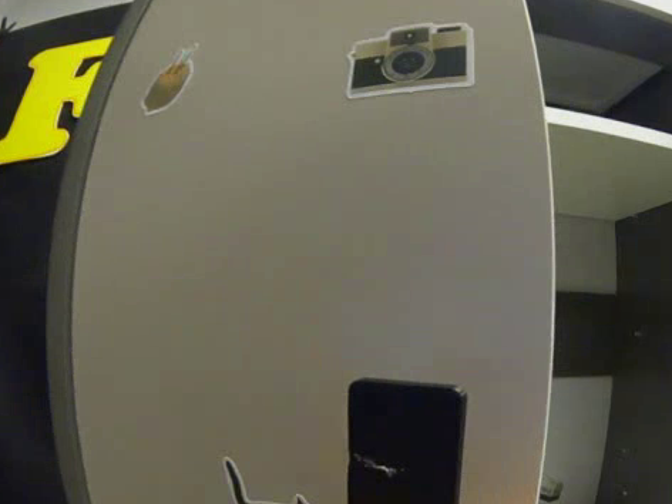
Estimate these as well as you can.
nearest pick (the shoe cabinet at (631, 158), the black door handle at (405, 493)): the black door handle
more distant: pixel (590, 288) or pixel (296, 237): pixel (590, 288)
pixel (331, 427) z-depth: 15.3cm
pixel (350, 107) depth value: 17.7cm
the shoe cabinet at (631, 158) / the black door handle at (405, 493) distance: 32.3cm
real distance pixel (121, 332) to pixel (181, 294): 4.0cm
3D distance between pixel (296, 237) and pixel (590, 288): 44.5cm
